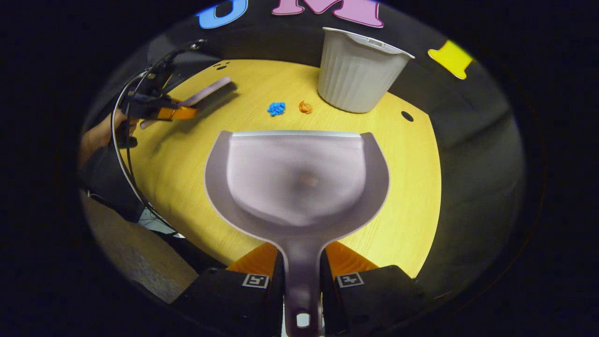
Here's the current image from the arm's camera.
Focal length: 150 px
I'd like the distance from the camera to the point at (303, 155). Give it in millimeters. Answer in a sentence.
Relative to the camera, the point at (303, 155) sits at a depth of 188 mm.
The point at (378, 91) and the point at (277, 197): which of them is farther from the lens? Answer in a sentence.
Between the point at (378, 91) and the point at (277, 197), the object deeper in the scene is the point at (378, 91).
Which of these two is further from the camera: the point at (208, 254), the point at (288, 81)? Answer in a sentence.
Checking the point at (208, 254) against the point at (288, 81), the farther from the camera turns out to be the point at (288, 81).
